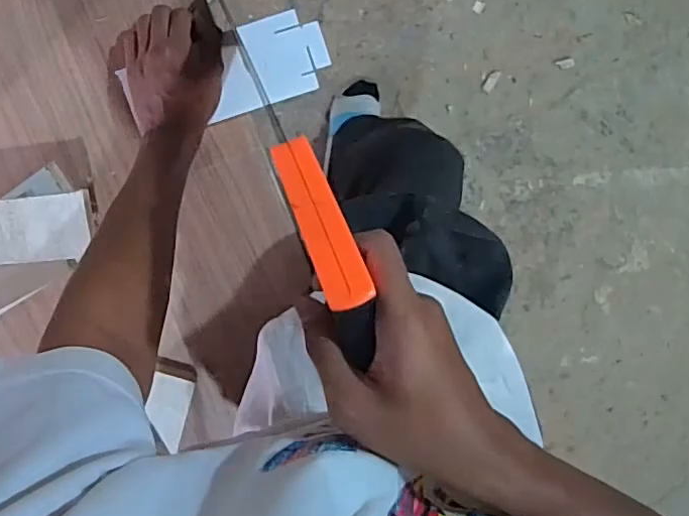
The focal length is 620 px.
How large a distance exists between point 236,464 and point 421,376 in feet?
0.342

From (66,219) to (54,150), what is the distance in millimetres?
91

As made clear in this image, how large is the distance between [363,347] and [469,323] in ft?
0.806

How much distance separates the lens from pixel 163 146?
0.510 metres

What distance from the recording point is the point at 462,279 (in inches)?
21.27

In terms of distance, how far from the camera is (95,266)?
38.5cm

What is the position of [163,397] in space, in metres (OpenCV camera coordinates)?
(-0.203, 0.164, 0.682)

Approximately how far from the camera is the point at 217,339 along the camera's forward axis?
672 millimetres

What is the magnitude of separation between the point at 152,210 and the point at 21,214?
207 mm

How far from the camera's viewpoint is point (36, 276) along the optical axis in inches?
23.49

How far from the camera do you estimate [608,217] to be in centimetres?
149.3

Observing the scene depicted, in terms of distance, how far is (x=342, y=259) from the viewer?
0.287m

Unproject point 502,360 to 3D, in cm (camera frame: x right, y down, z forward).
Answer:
(14.6, 9.5, 55.2)

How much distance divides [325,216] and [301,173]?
0.035 metres

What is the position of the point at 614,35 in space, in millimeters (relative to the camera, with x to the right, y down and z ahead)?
(676, -516, 1348)

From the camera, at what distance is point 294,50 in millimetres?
560

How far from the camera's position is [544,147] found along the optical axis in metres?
1.415
